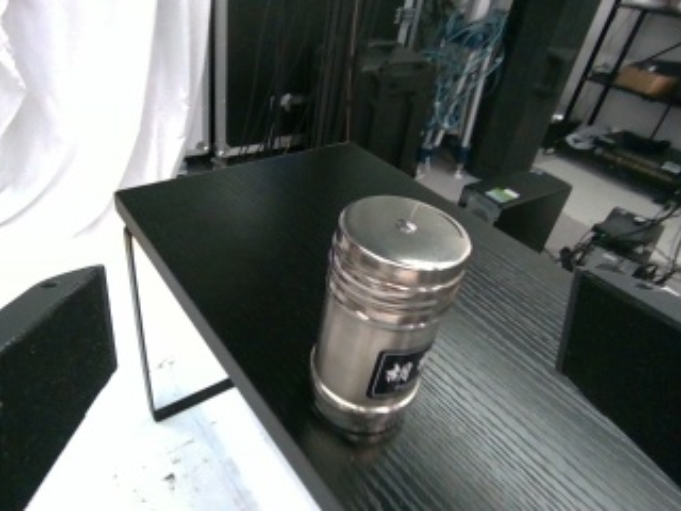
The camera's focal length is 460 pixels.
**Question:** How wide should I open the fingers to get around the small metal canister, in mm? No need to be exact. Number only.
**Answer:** 36

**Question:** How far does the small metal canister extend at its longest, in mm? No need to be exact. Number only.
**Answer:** 84

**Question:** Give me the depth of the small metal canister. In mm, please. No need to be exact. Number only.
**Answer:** 130

